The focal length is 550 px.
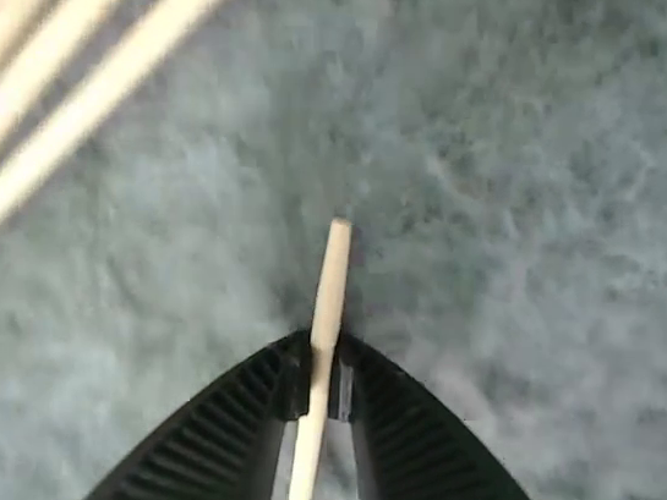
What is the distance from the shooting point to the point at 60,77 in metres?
0.099

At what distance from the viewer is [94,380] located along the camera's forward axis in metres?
0.130

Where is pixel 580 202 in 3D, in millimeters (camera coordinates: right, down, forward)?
(49, -9, 107)

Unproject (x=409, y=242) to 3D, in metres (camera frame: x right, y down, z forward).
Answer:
(0.015, -0.001, 0.111)

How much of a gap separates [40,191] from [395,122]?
6.9 centimetres

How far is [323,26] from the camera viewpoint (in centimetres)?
9.3

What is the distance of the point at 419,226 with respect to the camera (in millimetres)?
110

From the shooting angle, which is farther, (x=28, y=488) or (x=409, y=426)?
(x=28, y=488)

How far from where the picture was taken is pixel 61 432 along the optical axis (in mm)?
137

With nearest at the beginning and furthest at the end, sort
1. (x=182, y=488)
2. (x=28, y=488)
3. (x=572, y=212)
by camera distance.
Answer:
(x=182, y=488) → (x=572, y=212) → (x=28, y=488)

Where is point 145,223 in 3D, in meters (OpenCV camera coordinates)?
(-0.037, -0.005, 0.111)

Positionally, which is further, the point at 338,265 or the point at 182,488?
the point at 338,265

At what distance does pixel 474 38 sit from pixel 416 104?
1.4 cm

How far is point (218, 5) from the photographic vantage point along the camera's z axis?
0.093 meters

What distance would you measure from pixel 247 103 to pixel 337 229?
29 mm

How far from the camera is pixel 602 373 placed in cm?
12.7

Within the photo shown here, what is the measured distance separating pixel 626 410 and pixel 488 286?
5.3 cm

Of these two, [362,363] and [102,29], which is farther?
[362,363]

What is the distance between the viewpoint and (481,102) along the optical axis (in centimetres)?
9.8

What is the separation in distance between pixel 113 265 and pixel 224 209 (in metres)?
0.027

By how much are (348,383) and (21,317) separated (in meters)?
0.072

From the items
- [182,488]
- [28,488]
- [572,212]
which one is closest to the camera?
[182,488]

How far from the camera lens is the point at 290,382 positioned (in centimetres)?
11.4
